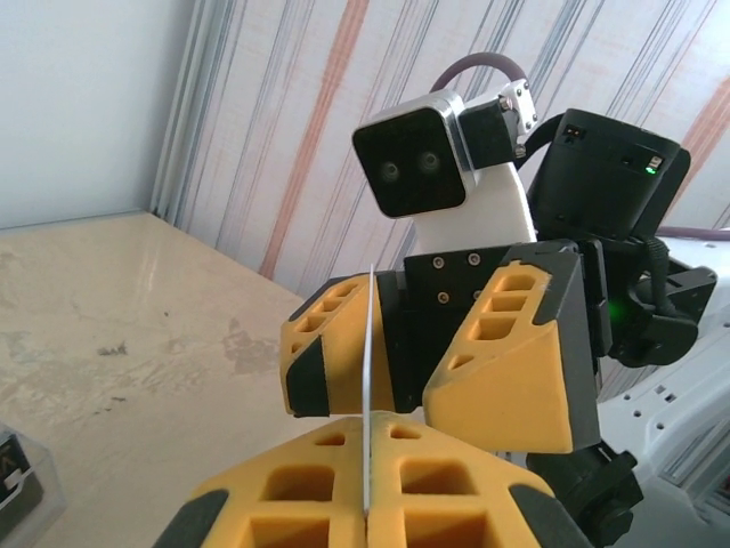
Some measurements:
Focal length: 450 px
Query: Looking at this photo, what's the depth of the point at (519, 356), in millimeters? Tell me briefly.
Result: The point at (519, 356) has a depth from the camera of 107 millimeters.
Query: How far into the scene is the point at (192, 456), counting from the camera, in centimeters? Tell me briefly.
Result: The estimated depth of the point at (192, 456) from the camera is 40.1 centimeters.
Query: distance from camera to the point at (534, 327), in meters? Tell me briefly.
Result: The estimated depth of the point at (534, 327) from the camera is 0.112 meters.
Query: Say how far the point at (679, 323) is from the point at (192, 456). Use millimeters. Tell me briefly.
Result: Between the point at (679, 323) and the point at (192, 456), the distance is 390 millimeters.
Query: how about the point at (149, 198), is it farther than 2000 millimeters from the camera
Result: no
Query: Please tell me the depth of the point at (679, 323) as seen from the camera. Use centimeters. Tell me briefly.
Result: The distance from the camera to the point at (679, 323) is 23.8 centimeters.
